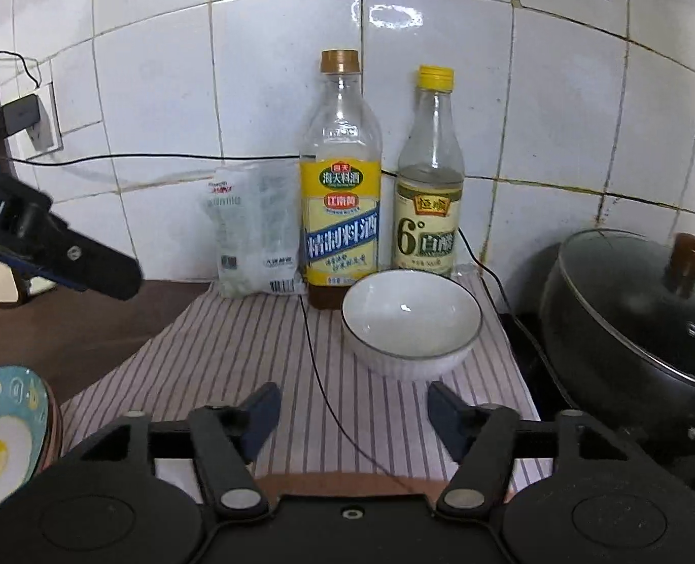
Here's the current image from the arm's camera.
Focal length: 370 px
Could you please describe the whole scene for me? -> This is a kitchen counter against a tiled wall, partly covered with a striped cloth. Two bottles, a packet and a bowl stand on the cloth, with a lidded pot on the right and part of a plate on the left. Dark gripper parts are visible along the bottom and left edges.
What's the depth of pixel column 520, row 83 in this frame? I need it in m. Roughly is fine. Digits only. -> 0.34
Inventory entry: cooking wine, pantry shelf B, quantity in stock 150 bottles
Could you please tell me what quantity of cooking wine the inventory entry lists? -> 150 bottles
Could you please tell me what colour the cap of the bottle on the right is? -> The cap of the bottle on the right is yellow.
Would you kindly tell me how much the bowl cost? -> I'm sorry, but I can't tell the bowl's price from the photo.
